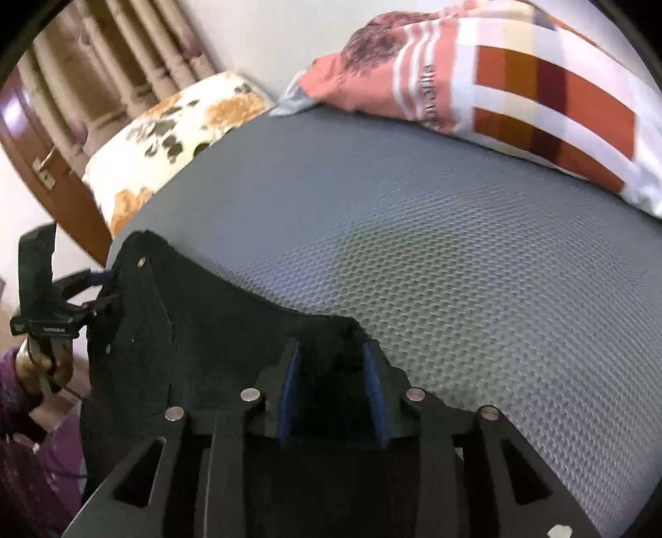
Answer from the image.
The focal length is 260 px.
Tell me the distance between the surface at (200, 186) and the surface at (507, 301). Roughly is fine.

18 inches

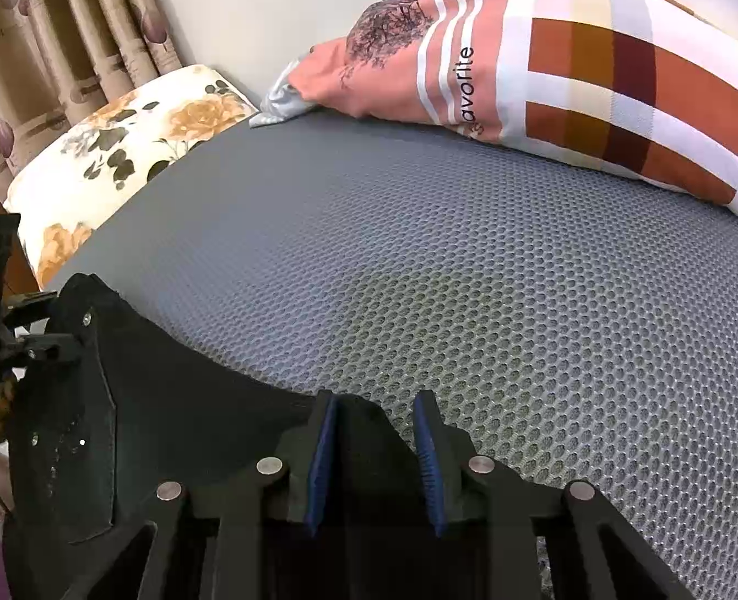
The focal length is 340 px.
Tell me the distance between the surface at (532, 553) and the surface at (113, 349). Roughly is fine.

8 inches

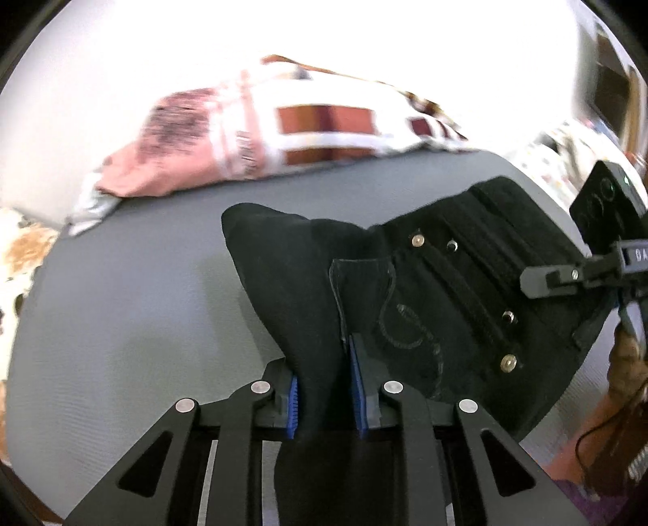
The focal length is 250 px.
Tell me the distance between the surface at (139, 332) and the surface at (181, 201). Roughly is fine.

9 inches

